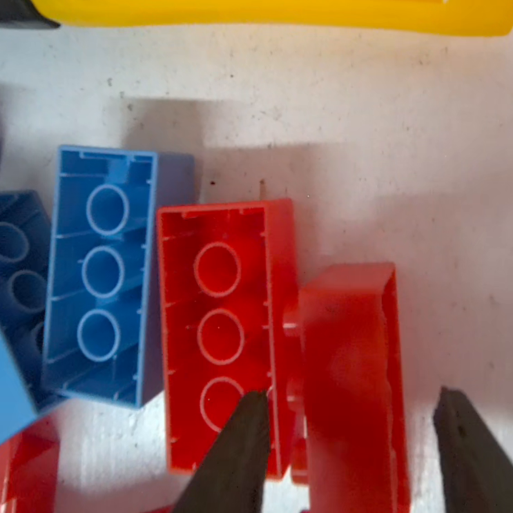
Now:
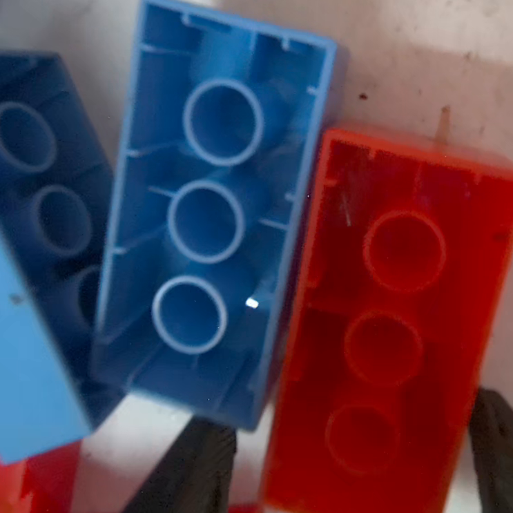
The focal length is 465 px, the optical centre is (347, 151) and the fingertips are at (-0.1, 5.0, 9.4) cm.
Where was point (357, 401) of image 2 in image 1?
[214, 378]
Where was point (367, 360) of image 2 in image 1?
[213, 347]
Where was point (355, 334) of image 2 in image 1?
[203, 331]
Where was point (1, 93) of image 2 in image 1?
out of view
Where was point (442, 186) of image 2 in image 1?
[231, 224]
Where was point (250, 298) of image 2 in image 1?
[131, 317]
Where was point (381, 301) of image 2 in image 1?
[213, 304]
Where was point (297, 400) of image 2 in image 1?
[177, 387]
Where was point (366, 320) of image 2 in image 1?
[207, 319]
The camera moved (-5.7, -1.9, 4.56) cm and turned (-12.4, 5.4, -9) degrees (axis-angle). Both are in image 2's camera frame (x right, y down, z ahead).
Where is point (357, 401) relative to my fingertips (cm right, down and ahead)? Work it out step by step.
Match in image 1: (214, 378)
Lens distortion: small
Without the rotation = (214, 378) rotated by (12.4, -5.4, 9) degrees = (151, 244)
Disparity in x = 151 − 357 = -206 px
Pixels from centre = 151 − 347 = -196 px
Depth = (focal length × move right − pixels from centre × move ahead) ÷ disparity = (465 × (-5.7) − (-196) × 4.56) ÷ (-206) = (-2650.5 − (-893.76)) ÷ (-206) = -1756.74 ÷ (-206) = 8.5 cm
Right of the camera ≈ 0.2 cm
Down from the camera ≈ 4.3 cm
Offset = (right, down, depth) − fingertips = (0.2, 4.3, 8.5) − (-0.1, 5.0, 9.4) = (0.3, -0.7, -0.9) cm
Between the fingers? maybe
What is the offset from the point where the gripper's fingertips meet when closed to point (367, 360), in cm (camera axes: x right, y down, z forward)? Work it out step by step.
Match in image 1: (213, 347)
Lens distortion: small
Without the rotation = (213, 347) rotated by (12.4, -5.4, 9) degrees = (153, 216)
Disparity in x = 153 − 367 = -214 px
Pixels from centre = 153 − 347 = -194 px
Depth = (focal length × move right − pixels from centre × move ahead) ÷ disparity = (465 × (-5.7) − (-194) × 4.56) ÷ (-214) = (-2650.5 − (-884.64)) ÷ (-214) = -1765.86 ÷ (-214) = 8.3 cm
Right of the camera ≈ 0.4 cm
Down from the camera ≈ 3.5 cm
Offset = (right, down, depth) − fingertips = (0.4, 3.5, 8.3) − (-0.1, 5.0, 9.4) = (0.5, -1.5, -1.1) cm
Between the fingers? no
